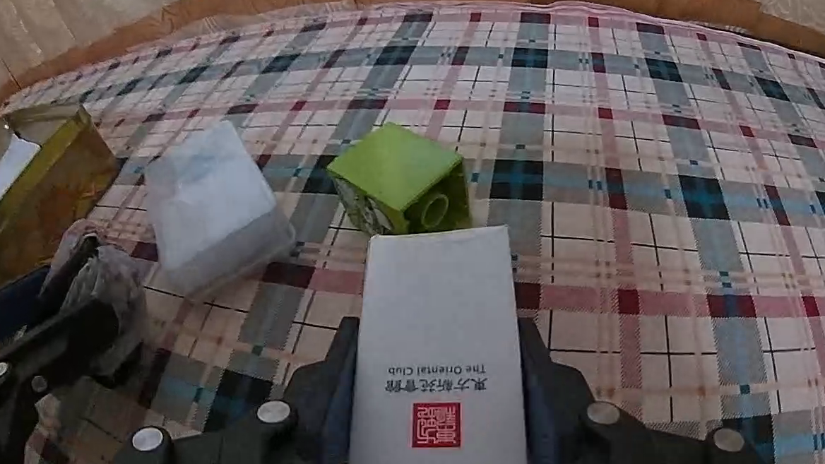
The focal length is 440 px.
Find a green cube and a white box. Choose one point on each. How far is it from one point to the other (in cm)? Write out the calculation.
Green cube: pixel (395, 181), depth ~ 14.0 cm
White box: pixel (438, 440), depth ~ 8.7 cm
Gap in the image plane ~ 6.2 cm
Depth gap = 14.0 - 8.7 = 5.3 cm
Distance = sqrt(gap in the image plane**2 + depth gap**2) = sqrt(6.2**2 + 5.3**2) = 8.2 cm
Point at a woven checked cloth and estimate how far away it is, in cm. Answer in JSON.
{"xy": [745, 236], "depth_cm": 14.6}
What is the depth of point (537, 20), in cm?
27.5
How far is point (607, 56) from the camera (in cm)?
24.0
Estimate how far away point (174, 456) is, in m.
0.062
